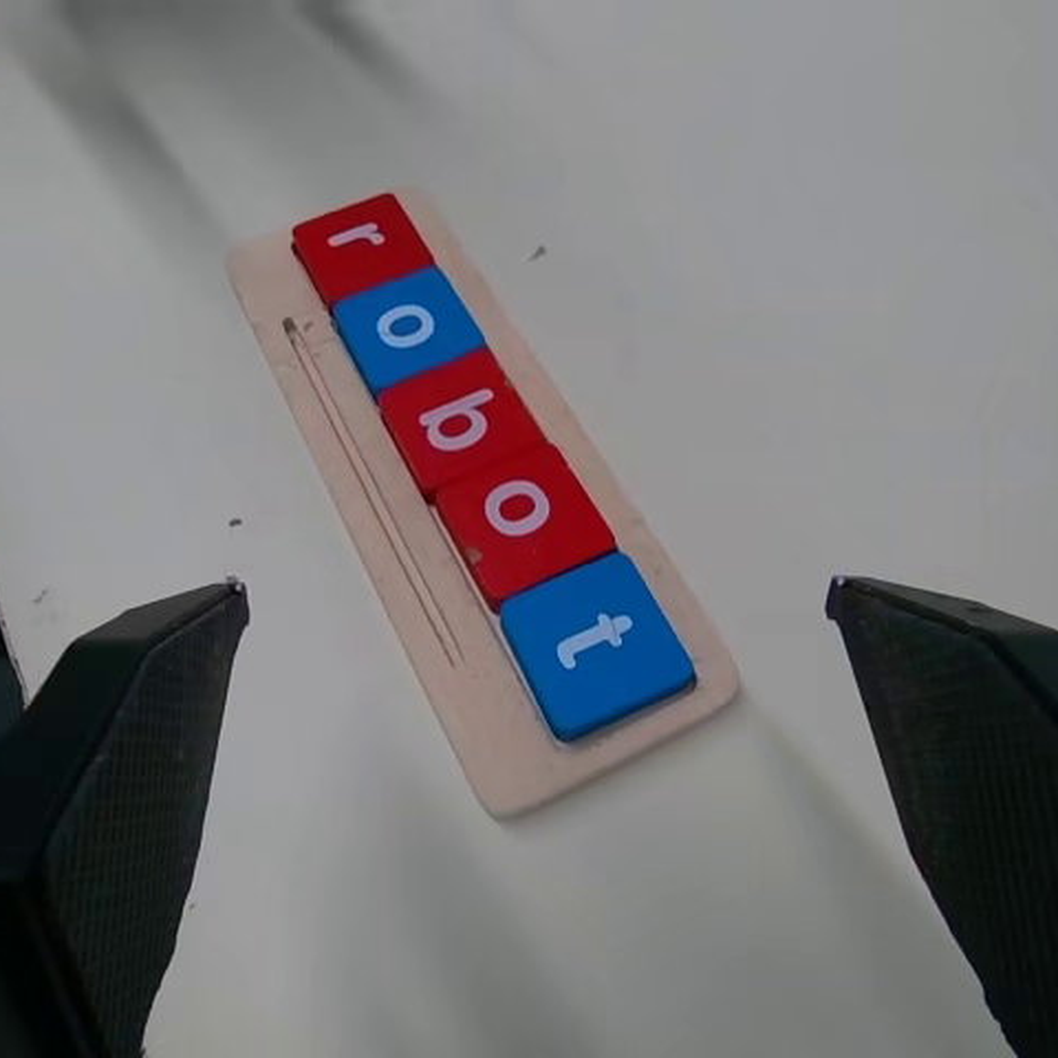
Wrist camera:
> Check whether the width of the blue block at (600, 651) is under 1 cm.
no
